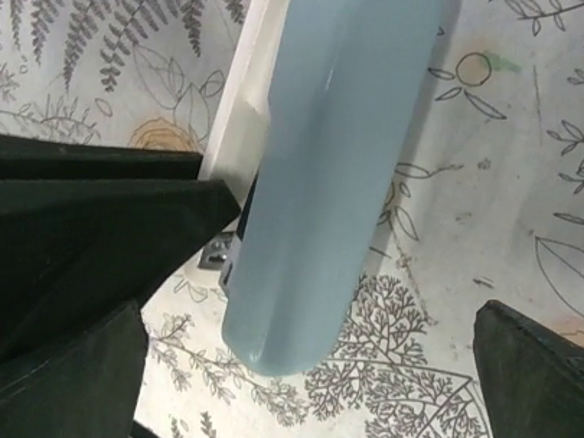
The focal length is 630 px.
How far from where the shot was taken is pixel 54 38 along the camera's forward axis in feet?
0.766

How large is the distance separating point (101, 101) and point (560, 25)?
156 millimetres

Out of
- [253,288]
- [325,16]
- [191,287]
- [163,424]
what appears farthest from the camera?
[163,424]

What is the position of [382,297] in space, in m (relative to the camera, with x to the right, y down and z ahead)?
(0.027, 0.023, 0.182)

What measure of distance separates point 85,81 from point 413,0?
0.140 m

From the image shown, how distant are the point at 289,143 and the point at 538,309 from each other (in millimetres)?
76

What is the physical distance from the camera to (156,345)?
24.4 cm

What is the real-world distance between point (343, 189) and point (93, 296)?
0.226 ft

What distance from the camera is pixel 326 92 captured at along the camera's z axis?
132mm

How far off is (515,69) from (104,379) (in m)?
0.113

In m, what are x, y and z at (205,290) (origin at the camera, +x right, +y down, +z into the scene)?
(-0.030, 0.025, 0.222)

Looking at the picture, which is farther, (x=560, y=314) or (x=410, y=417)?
(x=410, y=417)

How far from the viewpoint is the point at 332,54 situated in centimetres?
12.9

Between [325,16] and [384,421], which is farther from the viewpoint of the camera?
[384,421]

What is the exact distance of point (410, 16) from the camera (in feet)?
0.434

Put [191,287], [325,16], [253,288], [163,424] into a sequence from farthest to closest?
1. [163,424]
2. [191,287]
3. [253,288]
4. [325,16]

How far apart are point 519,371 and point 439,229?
57 mm

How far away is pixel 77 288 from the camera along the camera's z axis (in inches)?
6.06

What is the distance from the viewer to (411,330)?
179 millimetres

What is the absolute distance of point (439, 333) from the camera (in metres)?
0.174

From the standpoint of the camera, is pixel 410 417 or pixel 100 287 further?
pixel 410 417

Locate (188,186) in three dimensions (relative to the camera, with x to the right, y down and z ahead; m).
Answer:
(-0.026, -0.008, 0.160)

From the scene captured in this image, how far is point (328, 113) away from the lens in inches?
5.24
